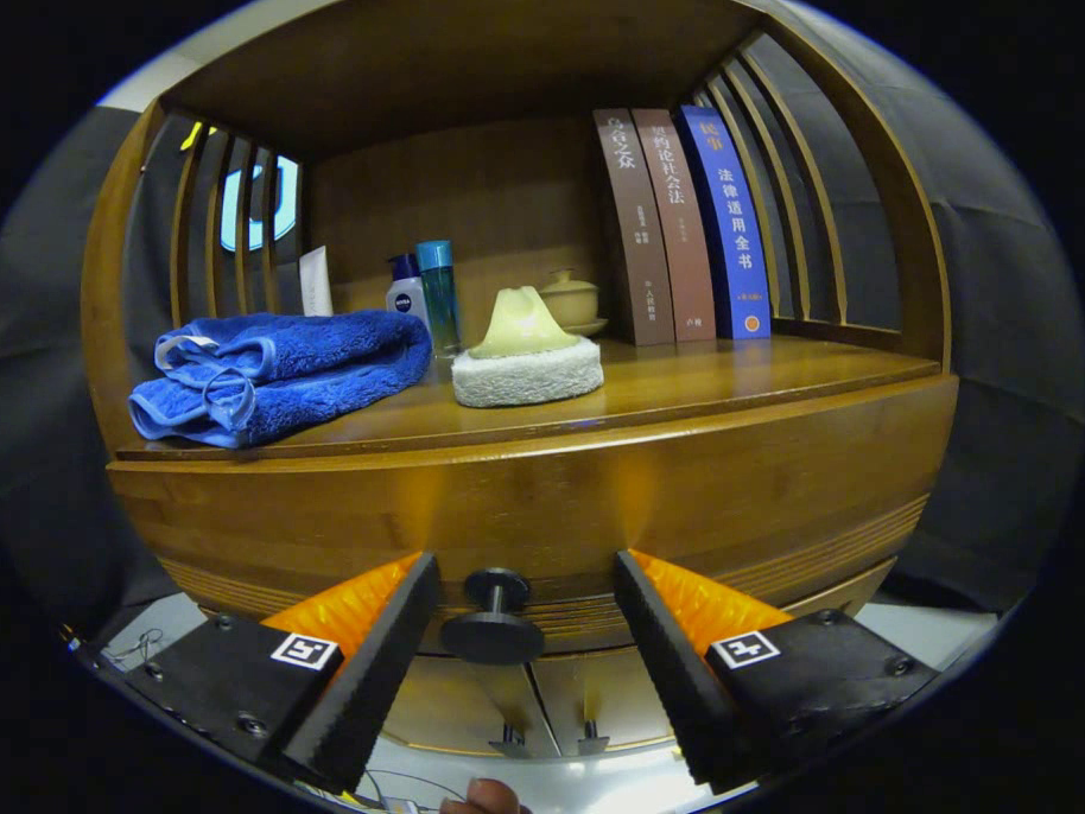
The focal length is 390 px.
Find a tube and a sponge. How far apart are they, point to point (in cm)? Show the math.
Tube: pixel (316, 283), depth ~ 37.0 cm
Sponge: pixel (526, 366), depth ~ 17.1 cm
Offset in the image plane ~ 27.8 cm
Depth offset = 37.0 - 17.1 = 19.9 cm
Total distance = sqrt(offset in the image plane**2 + depth offset**2) = sqrt(27.8**2 + 19.9**2) = 34.2 cm
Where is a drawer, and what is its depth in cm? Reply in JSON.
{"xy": [537, 517], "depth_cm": 13.0}
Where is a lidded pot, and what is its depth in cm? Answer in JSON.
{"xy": [573, 300], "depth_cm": 36.9}
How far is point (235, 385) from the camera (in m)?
0.146
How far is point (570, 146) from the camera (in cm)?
40.0
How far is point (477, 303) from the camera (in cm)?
46.0
